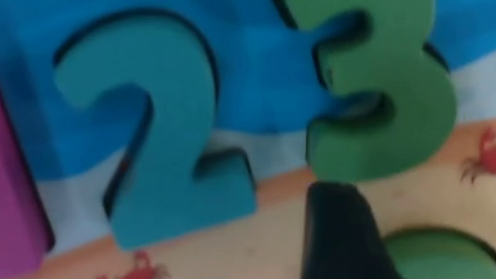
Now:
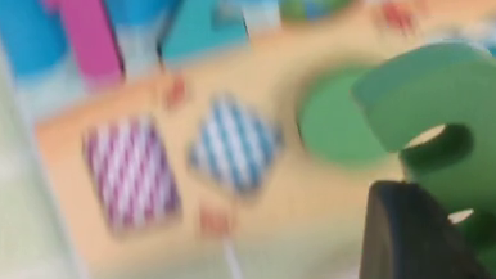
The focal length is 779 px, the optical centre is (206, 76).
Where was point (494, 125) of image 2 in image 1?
out of view
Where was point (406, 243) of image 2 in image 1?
on the gripper
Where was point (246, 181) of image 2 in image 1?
out of view
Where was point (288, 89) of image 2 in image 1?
hidden
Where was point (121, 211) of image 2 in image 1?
out of view
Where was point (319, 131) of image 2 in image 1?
out of view
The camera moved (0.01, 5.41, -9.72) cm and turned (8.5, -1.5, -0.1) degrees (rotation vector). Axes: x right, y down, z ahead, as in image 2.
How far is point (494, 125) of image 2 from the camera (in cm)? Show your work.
Same point in image 1: out of view, so can't triangulate
Depth by eye: about 11.0 cm
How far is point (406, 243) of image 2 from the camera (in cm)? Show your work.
Same point in image 1: it moves with the camera, so can't triangulate
Depth by eye: about 9.2 cm
